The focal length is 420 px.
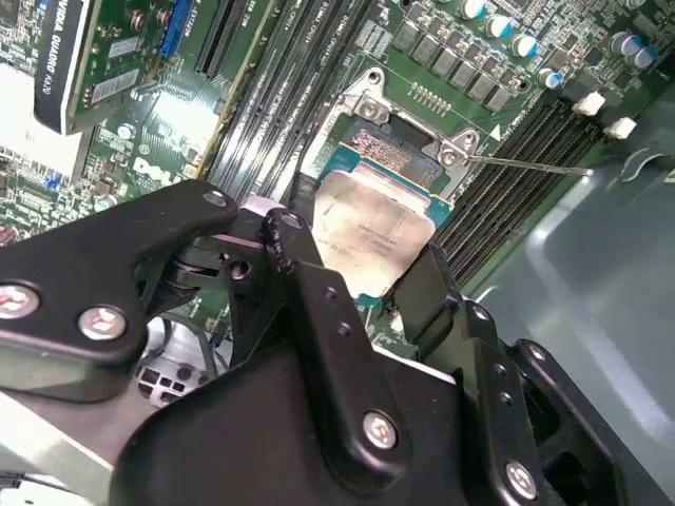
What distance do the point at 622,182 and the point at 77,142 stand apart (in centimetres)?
26.3

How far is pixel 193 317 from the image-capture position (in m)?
0.27

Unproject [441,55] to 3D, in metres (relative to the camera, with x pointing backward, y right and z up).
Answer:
(-0.182, 0.046, 0.086)

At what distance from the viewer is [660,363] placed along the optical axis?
0.460 ft

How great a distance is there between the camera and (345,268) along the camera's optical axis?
156 mm

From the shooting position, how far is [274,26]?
180 millimetres

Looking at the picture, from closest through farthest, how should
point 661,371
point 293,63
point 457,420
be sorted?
point 457,420, point 661,371, point 293,63

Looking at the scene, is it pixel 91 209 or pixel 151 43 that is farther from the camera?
pixel 91 209

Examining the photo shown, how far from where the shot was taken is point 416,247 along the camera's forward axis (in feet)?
0.50

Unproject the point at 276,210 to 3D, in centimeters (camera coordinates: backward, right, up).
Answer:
(-12.0, -1.7, 1.1)

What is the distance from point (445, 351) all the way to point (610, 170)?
15.3 centimetres

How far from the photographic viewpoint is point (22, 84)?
191 millimetres

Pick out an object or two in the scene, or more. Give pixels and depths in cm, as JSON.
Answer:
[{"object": "cpu", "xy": [369, 237], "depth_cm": 15.2}, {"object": "open socket", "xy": [396, 148], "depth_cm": 20.5}]

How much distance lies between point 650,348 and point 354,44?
167 millimetres

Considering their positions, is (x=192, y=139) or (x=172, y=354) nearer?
(x=192, y=139)

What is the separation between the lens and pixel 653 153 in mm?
184

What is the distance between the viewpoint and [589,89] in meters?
0.18

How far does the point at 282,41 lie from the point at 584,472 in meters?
0.19
